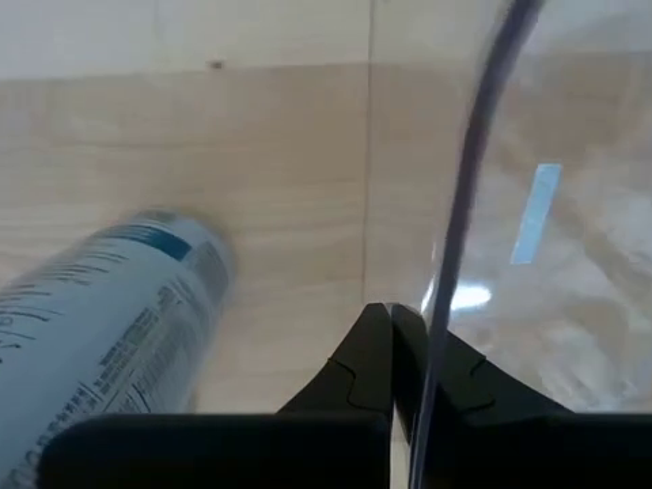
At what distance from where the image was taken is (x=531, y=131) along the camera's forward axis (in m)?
0.17

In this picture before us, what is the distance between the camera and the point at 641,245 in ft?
0.66

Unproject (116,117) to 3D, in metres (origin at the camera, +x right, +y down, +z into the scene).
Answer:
(-0.076, -0.046, 0.165)

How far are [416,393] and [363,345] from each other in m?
0.01

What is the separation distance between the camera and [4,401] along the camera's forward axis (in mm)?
79

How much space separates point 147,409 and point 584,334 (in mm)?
212

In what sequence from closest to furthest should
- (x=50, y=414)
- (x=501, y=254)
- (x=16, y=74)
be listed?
(x=50, y=414)
(x=16, y=74)
(x=501, y=254)

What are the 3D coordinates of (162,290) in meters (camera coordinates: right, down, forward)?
(-0.046, 0.013, 0.127)

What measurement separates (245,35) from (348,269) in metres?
0.10

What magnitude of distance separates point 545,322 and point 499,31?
0.14 m

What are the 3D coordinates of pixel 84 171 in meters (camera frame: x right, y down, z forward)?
(-0.091, -0.028, 0.172)

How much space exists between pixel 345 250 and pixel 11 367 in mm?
128

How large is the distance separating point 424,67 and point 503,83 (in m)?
0.03

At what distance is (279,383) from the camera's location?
218 millimetres

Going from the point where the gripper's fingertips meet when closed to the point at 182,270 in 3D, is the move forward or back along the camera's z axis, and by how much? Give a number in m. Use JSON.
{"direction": "forward", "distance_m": 0.032}

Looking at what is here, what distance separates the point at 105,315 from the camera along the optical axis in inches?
4.18

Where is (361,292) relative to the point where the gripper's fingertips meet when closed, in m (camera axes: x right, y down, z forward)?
(0.001, 0.002, 0.092)

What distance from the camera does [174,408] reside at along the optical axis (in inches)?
4.51

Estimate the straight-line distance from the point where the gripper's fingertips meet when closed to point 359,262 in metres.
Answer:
0.09

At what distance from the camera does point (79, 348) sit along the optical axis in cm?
9.5

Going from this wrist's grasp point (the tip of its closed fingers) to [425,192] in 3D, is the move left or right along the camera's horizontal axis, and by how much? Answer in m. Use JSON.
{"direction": "right", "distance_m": 0.026}

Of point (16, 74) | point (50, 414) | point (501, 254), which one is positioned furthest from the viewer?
point (501, 254)

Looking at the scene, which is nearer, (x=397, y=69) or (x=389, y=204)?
(x=397, y=69)

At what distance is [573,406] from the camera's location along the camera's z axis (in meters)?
0.24

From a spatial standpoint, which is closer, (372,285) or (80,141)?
(80,141)

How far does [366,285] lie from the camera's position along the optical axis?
0.20 meters

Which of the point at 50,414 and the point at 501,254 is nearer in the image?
the point at 50,414
